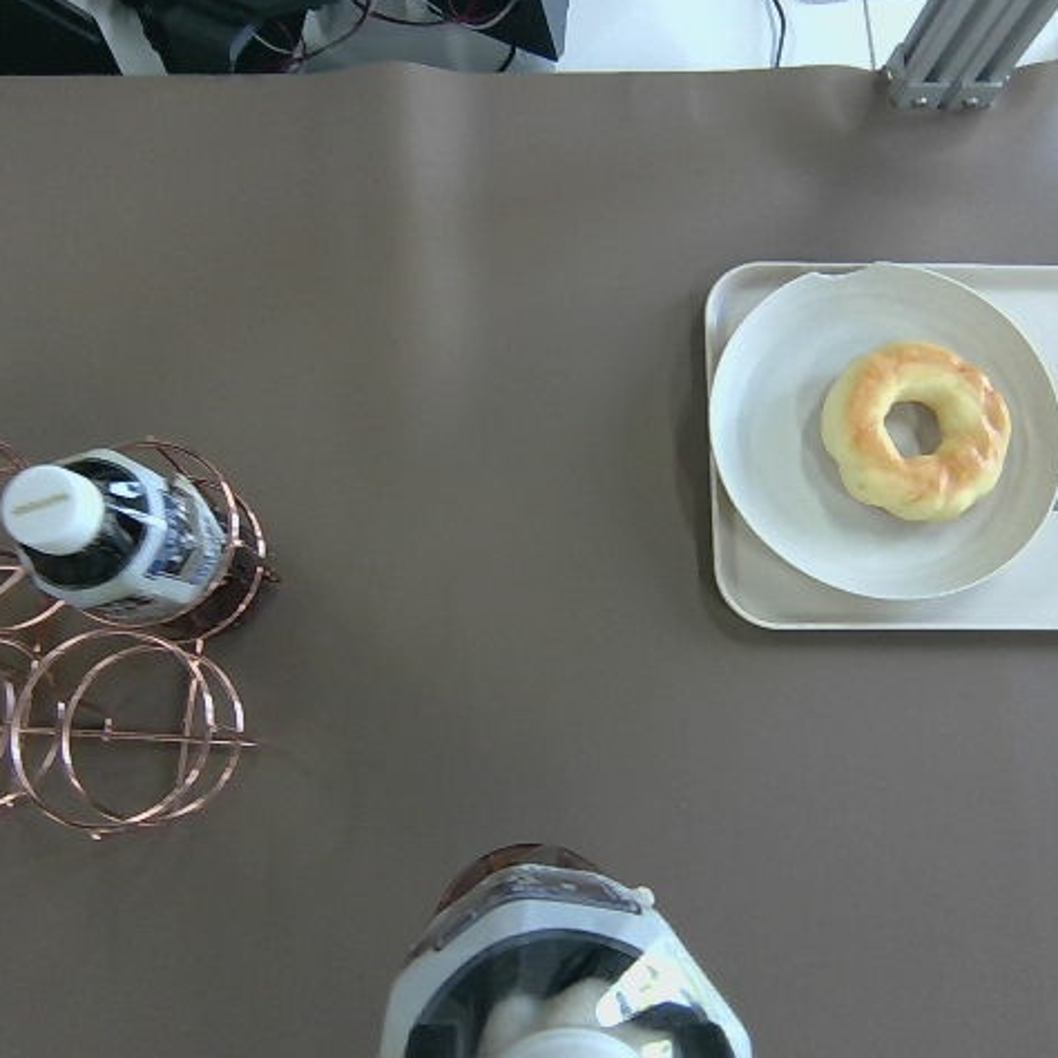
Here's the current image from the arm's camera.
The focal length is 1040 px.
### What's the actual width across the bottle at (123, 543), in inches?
2.4 inches

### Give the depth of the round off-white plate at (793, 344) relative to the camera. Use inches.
24.0 inches

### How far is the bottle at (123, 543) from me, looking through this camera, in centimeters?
39.4 centimeters

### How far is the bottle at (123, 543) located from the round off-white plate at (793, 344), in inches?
15.7 inches

